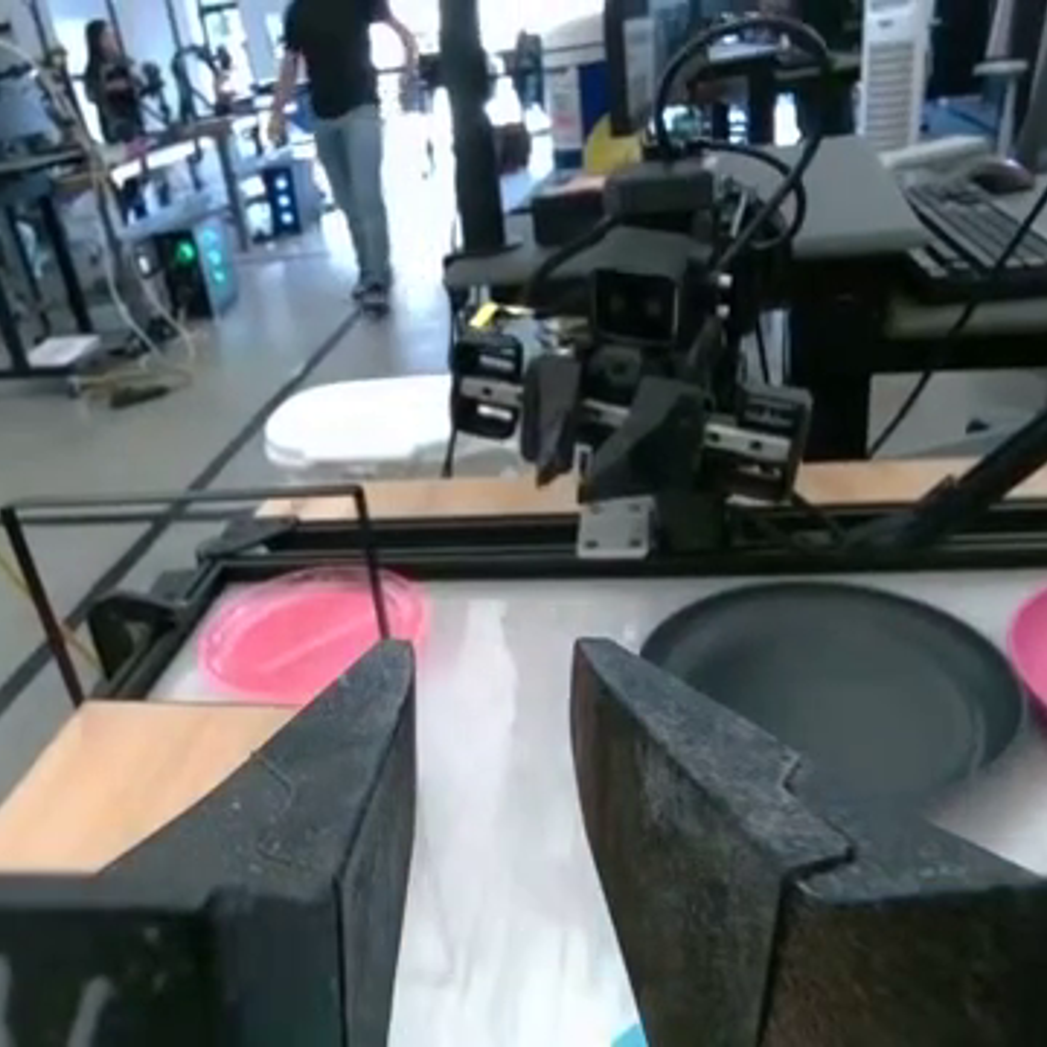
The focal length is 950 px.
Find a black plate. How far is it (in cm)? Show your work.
Location: (844, 664)
Endpoints: (732, 592), (988, 763)
Span in the image = sqrt((988 - 732)^2 + (763 - 592)^2) = 308 px
True span ≈ 17.9 cm
Distance = focal length * true span / span in the image = 950 * 17.9 / 308 = 55.2 cm
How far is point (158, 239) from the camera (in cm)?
467.6
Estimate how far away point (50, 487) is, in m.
3.247
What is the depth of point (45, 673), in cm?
223.5
